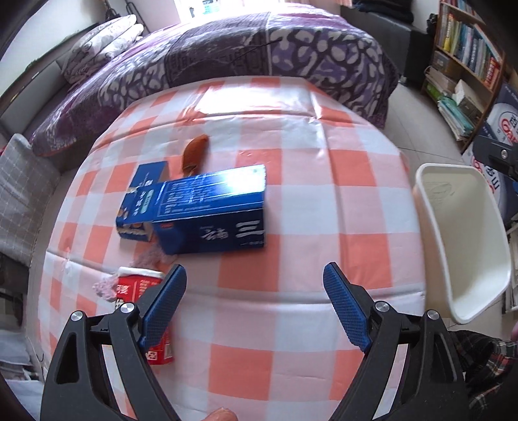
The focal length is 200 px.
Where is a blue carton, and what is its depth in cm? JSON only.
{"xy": [206, 212], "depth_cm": 16.4}
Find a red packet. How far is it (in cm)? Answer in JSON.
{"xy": [133, 281], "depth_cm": 14.7}
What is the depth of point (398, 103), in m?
0.647
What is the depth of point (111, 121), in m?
0.490
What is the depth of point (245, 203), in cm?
16.4
